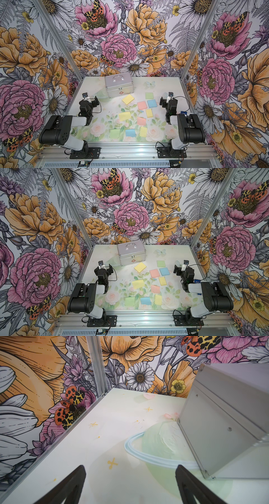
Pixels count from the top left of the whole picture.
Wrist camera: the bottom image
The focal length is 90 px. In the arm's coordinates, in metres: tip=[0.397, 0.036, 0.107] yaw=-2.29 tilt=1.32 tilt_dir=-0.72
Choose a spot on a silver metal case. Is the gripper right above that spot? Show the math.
Silver metal case: at (226, 423)
Going straight down, the gripper lands at: (131, 497)
Error right in the image ≈ 0.152 m
Error up in the image ≈ 0.069 m
Image right, in the arm's axes = (cos(yaw), sin(yaw)) = (cos(-2.29), sin(-2.29)) = (-0.659, -0.752)
Image up, in the arm's axes = (-sin(yaw), cos(yaw)) = (0.752, -0.659)
Move = error right · image right + error up · image up = 0.152 · (-0.659, -0.752) + 0.069 · (0.752, -0.659) = (-0.048, -0.160) m
Target = tip + move = (0.397, 0.036) + (-0.048, -0.160) = (0.349, -0.124) m
Distance to move = √((-0.048)² + (-0.160)²) = 0.167 m
Lined up (within 0.02 m)? 0.167 ≥ 0.02, so no
